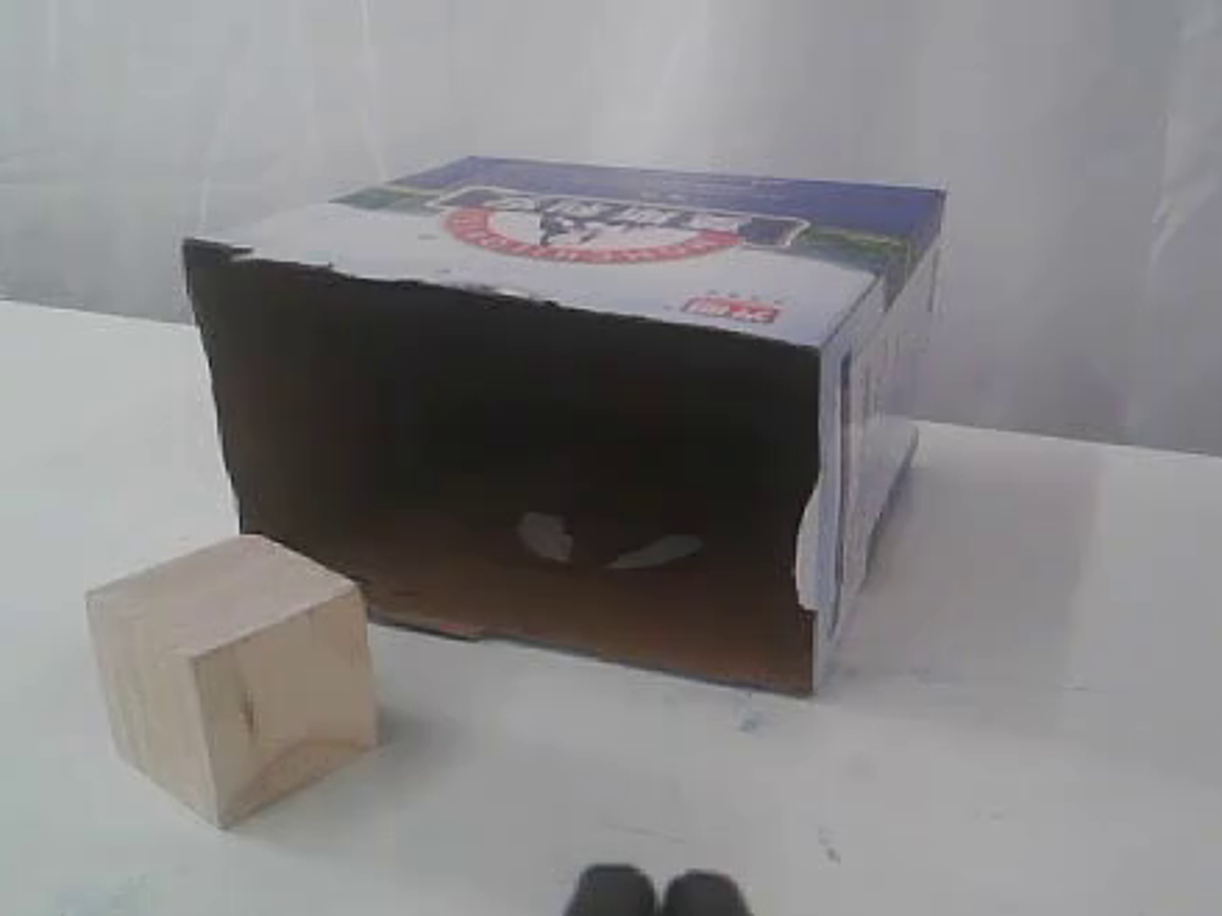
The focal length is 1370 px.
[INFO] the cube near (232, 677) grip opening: 9.0 cm
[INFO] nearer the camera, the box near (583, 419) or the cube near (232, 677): the cube
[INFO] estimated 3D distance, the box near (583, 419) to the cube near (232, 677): 32.2 cm
